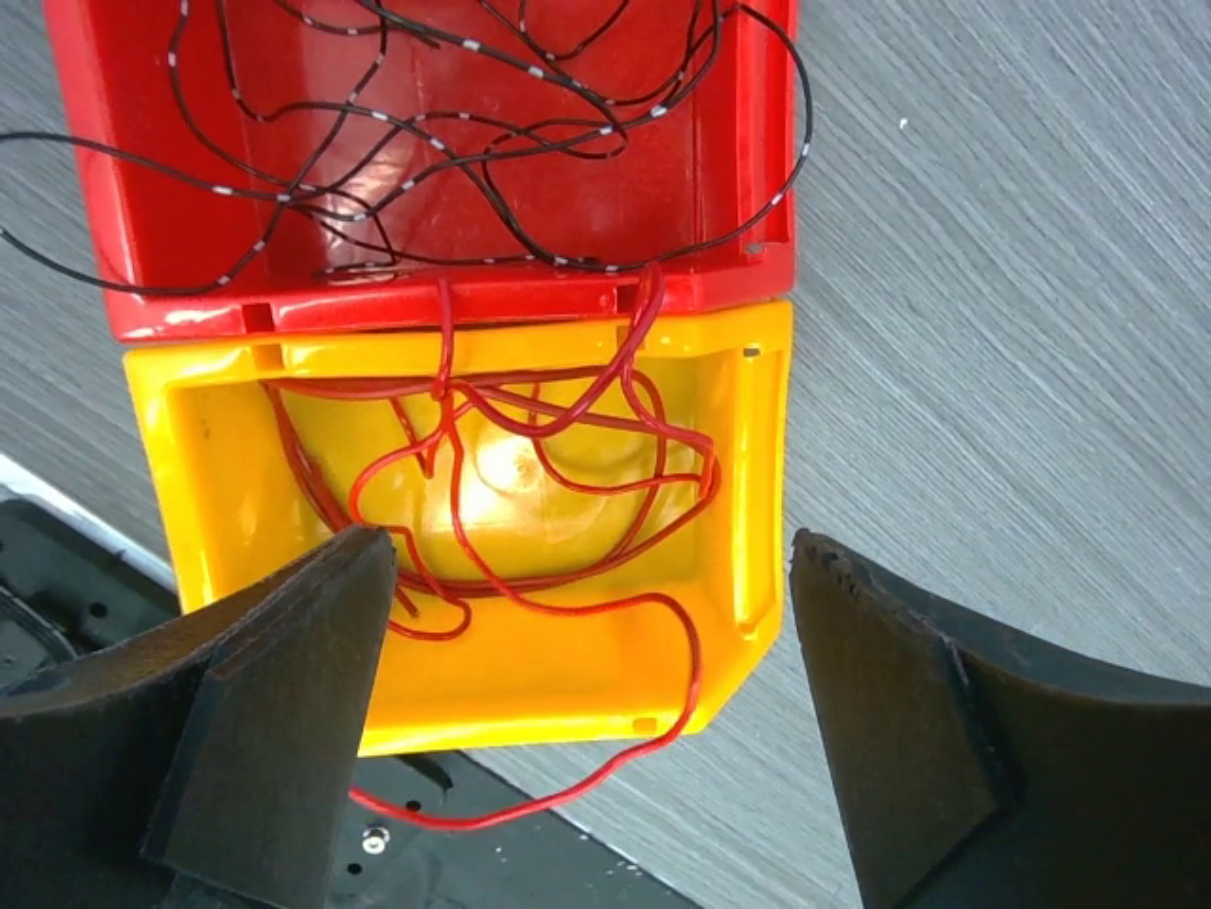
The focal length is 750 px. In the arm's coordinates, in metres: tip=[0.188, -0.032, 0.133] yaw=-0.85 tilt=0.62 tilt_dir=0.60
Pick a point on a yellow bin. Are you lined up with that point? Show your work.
Yellow bin: at (748, 550)
Spot straight below the gripper: (563, 423)
Offset right in the image: about 0.057 m
Offset up in the image: about -0.033 m
Image right, in the arm's axes = (cos(yaw), sin(yaw)) = (cos(-0.85), sin(-0.85)) = (0.660, -0.751)
Image up, in the arm's axes = (-sin(yaw), cos(yaw)) = (0.751, 0.660)
Move = offset right * image right + offset up * image up = 0.057 * (0.660, -0.751) + (-0.033) * (0.751, 0.660) = (0.013, -0.065) m
Target = tip + move = (0.188, -0.032) + (0.013, -0.065) = (0.201, -0.097) m
Distance to move = sqrt(0.013^2 + (-0.065)^2) = 0.066 m
Lined up (within 0.02 m)? 0.066 >= 0.02, so no
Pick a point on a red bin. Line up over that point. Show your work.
Red bin: at (133, 209)
Spot straight below the gripper: (563, 423)
Offset right in the image: about -0.101 m
Offset up in the image: about 0.067 m
Image right, in the arm's axes = (cos(yaw), sin(yaw)) = (cos(-0.85), sin(-0.85)) = (0.660, -0.751)
Image up, in the arm's axes = (-sin(yaw), cos(yaw)) = (0.751, 0.660)
Move = offset right * image right + offset up * image up = -0.101 * (0.660, -0.751) + 0.067 * (0.751, 0.660) = (-0.016, 0.120) m
Target = tip + move = (0.188, -0.032) + (-0.016, 0.120) = (0.172, 0.088) m
Distance to move = sqrt((-0.016)^2 + 0.120^2) = 0.121 m
Lined up already (within 0.02 m)? 0.121 >= 0.02, so no
